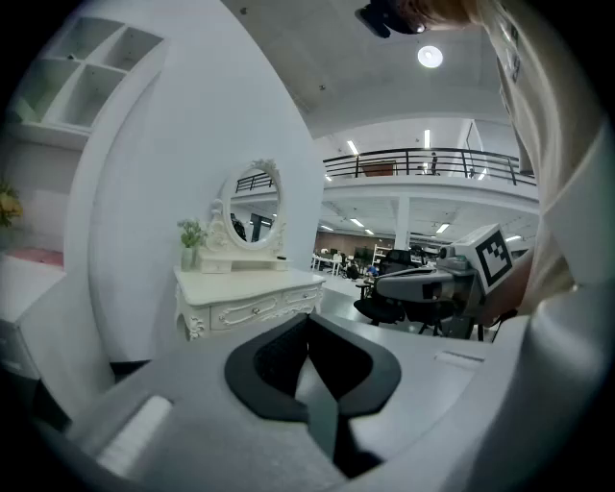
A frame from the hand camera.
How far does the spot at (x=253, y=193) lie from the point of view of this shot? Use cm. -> 106.2 centimetres.
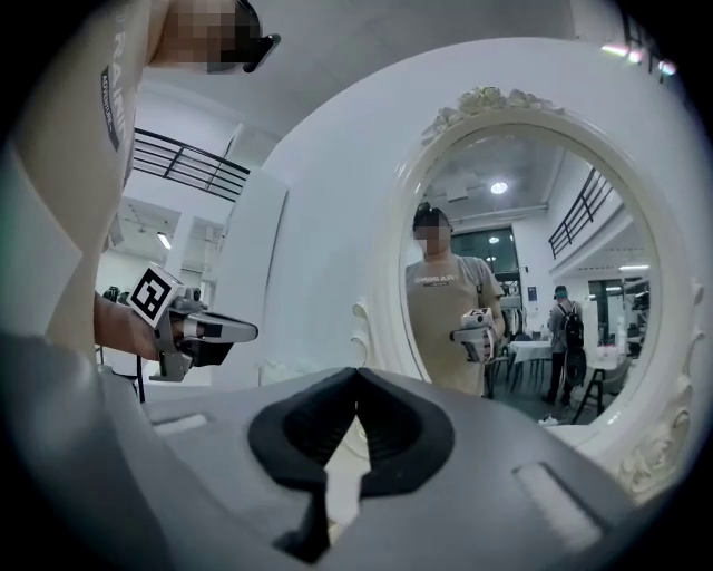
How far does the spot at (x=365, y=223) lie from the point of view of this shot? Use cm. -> 44.5 centimetres.
